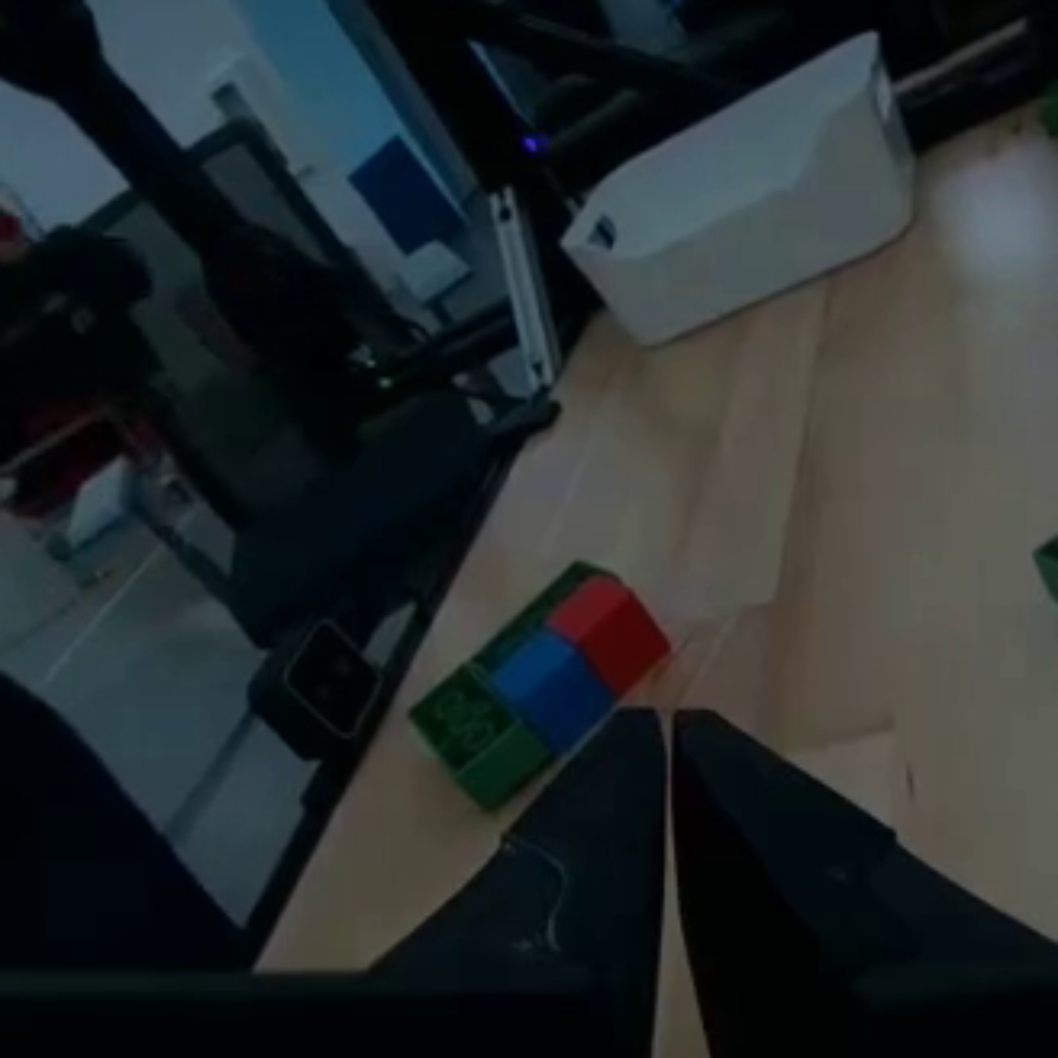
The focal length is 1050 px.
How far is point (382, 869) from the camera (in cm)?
39.3
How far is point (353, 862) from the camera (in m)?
0.41
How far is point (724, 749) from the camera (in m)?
0.09
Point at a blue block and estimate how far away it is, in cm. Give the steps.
Position in the image: (549, 688)
Edges: (524, 717), (586, 661)
Size in the image = √((586 − 524)² + (717 − 661)²) = 84 px
True size ≈ 3.0 cm
Distance from the camera = focal length × true size / size in the image = 1050 × 3.0 / 84 = 37.5 cm
